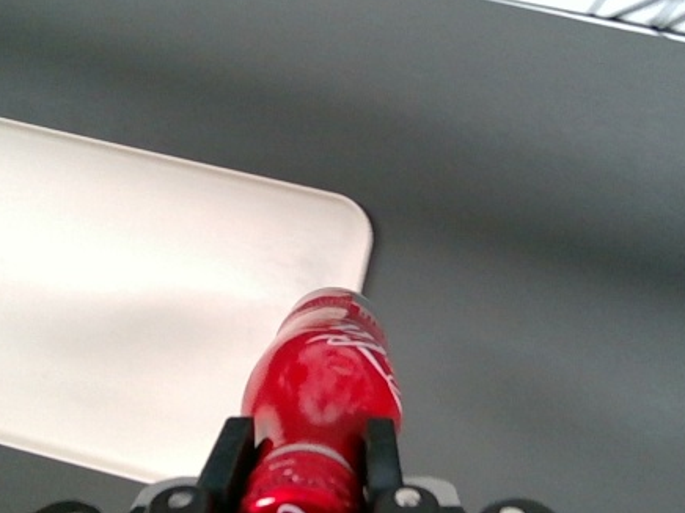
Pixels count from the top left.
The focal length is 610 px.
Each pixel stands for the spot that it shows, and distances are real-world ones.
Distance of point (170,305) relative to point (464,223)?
0.252 m
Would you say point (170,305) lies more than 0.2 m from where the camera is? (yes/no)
Yes
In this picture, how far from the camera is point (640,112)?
0.486 m
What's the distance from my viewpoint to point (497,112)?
0.492 m
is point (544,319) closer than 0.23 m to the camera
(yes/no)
No
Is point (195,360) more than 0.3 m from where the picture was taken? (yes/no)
Yes
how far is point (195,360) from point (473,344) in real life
0.230 m
